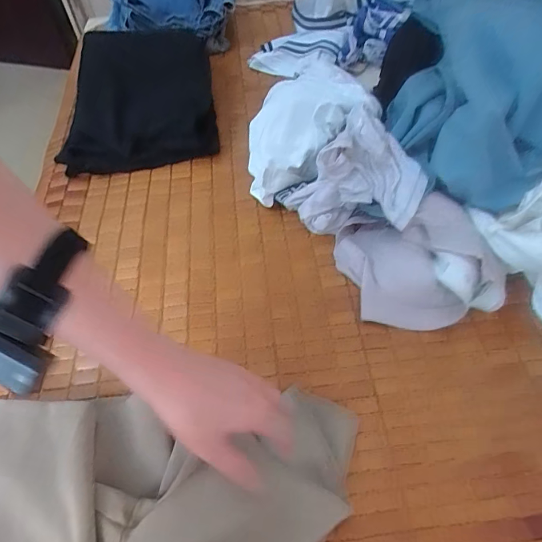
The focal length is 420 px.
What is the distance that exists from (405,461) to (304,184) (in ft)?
1.216

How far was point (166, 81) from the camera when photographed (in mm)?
782

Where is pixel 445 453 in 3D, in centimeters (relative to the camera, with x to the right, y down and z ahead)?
(17.2, 17.9, 41.7)

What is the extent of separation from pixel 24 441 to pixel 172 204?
361 mm

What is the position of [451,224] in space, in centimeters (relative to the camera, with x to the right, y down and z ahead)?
(21.1, -5.4, 49.5)

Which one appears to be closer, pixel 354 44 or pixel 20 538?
pixel 20 538

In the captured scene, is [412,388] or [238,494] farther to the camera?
[412,388]

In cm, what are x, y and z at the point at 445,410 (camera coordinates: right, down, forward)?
(18.2, 14.5, 44.2)

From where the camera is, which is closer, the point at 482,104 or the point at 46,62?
the point at 482,104

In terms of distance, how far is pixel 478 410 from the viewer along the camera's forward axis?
441 millimetres

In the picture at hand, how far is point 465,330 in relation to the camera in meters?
0.489

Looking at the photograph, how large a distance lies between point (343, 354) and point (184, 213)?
0.317 m

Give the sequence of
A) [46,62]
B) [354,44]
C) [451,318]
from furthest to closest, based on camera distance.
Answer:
1. [46,62]
2. [354,44]
3. [451,318]

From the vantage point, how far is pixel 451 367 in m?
0.467

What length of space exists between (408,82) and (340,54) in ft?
0.626

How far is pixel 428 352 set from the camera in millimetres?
480

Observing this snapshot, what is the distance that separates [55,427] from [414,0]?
88.9 cm

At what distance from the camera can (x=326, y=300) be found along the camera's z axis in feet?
1.701

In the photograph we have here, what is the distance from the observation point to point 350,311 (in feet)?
1.667

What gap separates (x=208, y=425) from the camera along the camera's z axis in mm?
298

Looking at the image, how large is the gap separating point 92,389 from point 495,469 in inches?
16.74

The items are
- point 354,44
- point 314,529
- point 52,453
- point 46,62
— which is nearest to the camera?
point 314,529

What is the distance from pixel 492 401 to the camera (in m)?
0.444
